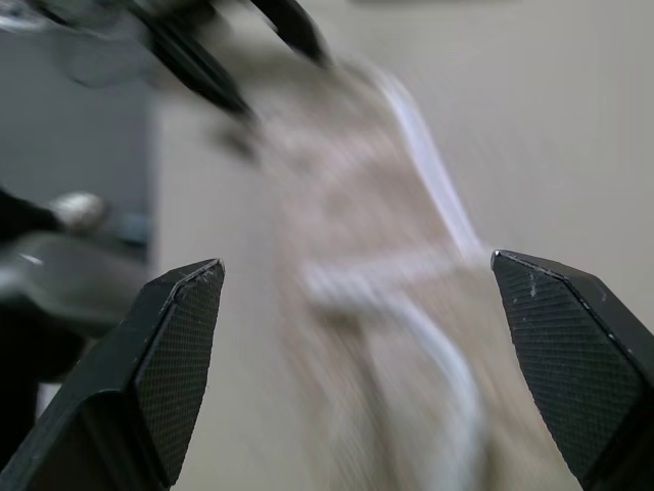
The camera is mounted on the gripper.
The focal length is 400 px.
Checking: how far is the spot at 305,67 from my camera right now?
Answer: Its depth is about 0.291m.
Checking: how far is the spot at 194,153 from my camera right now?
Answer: Its depth is about 0.258m.
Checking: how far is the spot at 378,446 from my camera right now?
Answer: Its depth is about 0.168m.
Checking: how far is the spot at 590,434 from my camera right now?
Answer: Its depth is about 0.066m.
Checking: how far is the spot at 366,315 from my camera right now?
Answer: Its depth is about 0.199m.
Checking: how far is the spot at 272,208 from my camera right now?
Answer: Its depth is about 0.234m.
